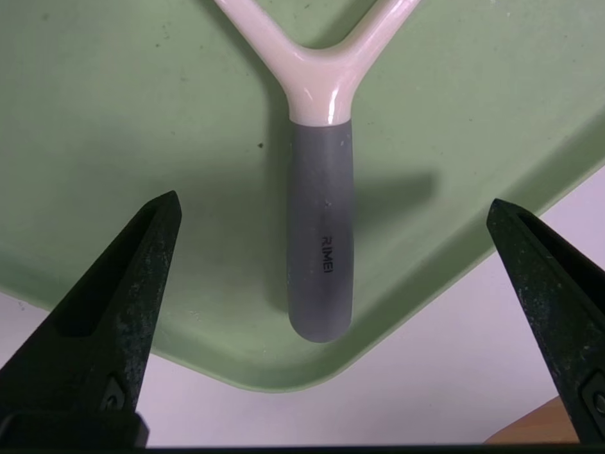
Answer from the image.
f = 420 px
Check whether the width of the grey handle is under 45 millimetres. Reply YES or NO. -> YES
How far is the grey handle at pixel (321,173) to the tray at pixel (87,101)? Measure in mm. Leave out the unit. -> 68
